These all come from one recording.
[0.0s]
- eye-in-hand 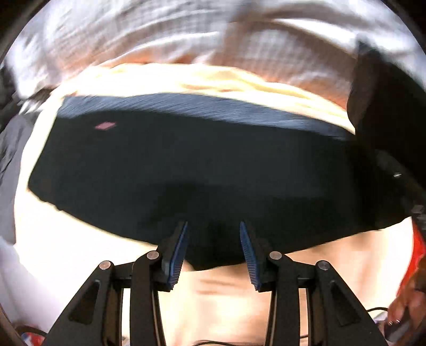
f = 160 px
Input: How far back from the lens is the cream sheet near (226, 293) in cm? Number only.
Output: 17.3
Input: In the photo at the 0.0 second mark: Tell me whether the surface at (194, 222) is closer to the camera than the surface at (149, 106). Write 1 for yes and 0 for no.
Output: 1
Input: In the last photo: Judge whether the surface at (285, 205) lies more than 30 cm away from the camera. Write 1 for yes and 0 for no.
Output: 0
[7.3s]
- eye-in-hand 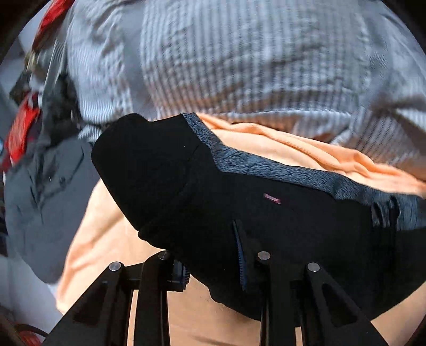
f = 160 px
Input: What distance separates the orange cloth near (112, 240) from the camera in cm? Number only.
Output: 18.4
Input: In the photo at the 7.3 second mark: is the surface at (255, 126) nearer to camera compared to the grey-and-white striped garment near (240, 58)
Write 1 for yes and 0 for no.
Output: 0
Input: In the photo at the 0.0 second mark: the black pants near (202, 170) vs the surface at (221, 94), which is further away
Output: surface at (221, 94)
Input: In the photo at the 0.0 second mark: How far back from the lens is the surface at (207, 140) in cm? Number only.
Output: 21.3
